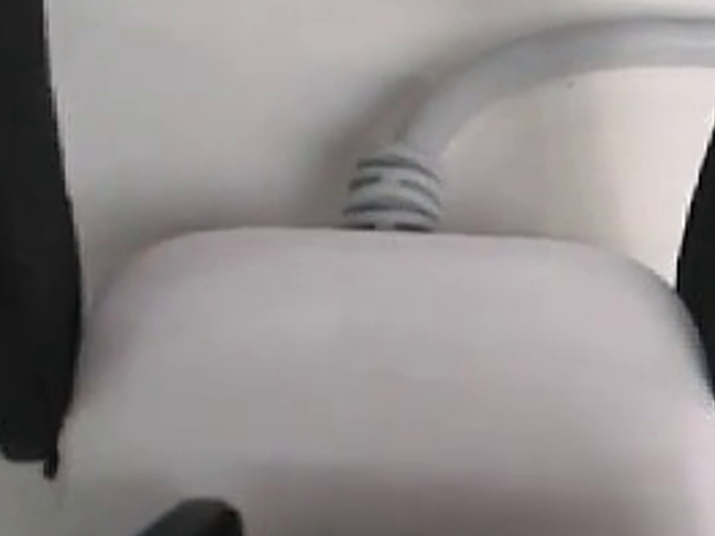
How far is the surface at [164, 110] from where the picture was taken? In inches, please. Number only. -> 7.2
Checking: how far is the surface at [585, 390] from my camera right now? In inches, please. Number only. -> 5.7
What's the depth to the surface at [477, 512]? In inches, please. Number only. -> 5.4
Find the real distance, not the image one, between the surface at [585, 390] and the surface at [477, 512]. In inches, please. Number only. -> 0.7
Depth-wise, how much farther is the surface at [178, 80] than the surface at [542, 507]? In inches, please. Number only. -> 1.8
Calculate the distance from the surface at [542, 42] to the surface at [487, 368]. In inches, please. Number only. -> 2.6
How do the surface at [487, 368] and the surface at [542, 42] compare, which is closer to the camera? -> surface at [487, 368]
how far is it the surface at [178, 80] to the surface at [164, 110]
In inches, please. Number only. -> 0.2
